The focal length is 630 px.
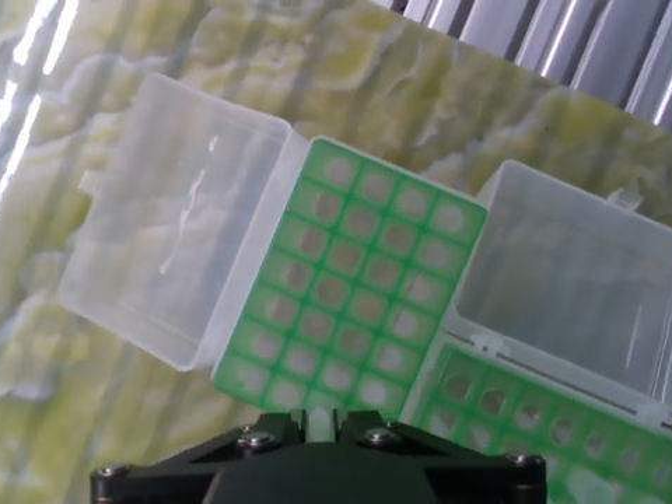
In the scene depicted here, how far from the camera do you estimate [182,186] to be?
40.9 cm

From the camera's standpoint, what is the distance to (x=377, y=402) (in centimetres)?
28.3

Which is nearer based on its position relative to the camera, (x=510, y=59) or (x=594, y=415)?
(x=594, y=415)

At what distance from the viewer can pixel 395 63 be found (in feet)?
1.339

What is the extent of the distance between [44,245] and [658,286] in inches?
15.56

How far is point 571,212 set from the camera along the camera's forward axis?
1.116ft

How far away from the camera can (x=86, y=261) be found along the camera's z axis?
411 millimetres

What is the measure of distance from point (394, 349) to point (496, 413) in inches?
2.14

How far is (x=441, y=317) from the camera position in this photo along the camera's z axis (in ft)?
0.925

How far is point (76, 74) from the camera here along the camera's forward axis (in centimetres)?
40.6

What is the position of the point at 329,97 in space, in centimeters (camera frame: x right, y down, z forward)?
(-0.4, -10.0, 40.9)

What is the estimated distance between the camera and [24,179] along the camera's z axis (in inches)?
16.13

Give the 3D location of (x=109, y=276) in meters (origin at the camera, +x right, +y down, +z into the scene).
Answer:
(-0.147, 0.016, 0.411)

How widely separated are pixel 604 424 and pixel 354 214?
0.146m

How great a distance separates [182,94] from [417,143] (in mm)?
156

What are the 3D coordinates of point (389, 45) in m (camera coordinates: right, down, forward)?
(0.035, -0.133, 0.407)

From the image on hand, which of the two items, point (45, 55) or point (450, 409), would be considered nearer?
point (450, 409)

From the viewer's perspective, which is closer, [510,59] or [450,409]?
[450,409]

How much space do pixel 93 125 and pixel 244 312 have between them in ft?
0.673

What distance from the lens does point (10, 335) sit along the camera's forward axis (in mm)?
415

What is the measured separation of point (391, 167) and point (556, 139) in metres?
0.182
